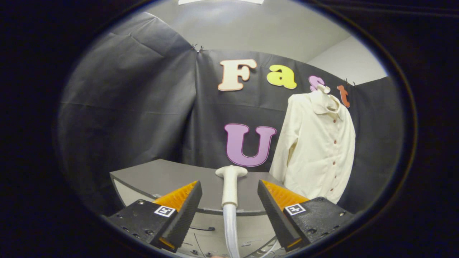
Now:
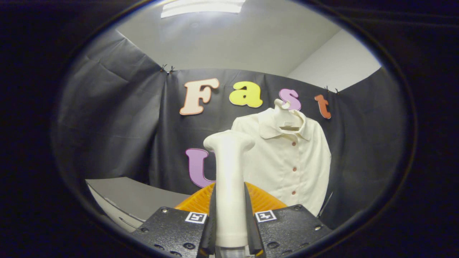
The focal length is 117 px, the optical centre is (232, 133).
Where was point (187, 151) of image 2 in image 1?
[226, 126]
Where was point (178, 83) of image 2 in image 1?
[211, 61]
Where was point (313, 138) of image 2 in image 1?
[345, 119]
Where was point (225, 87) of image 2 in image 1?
[261, 68]
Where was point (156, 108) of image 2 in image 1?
[191, 83]
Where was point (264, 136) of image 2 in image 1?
[317, 112]
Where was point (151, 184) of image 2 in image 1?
[184, 162]
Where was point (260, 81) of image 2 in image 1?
[292, 66]
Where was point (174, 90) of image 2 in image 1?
[208, 68]
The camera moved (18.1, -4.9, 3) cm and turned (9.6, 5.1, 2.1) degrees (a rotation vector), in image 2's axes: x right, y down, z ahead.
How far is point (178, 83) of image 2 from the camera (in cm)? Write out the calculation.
In image 1: (211, 61)
Lens distortion: too large to triangulate
Estimated depth ≈ 77.7 cm
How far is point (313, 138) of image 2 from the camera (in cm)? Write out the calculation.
In image 1: (345, 119)
Lens distortion: too large to triangulate
Estimated depth ≈ 38.2 cm
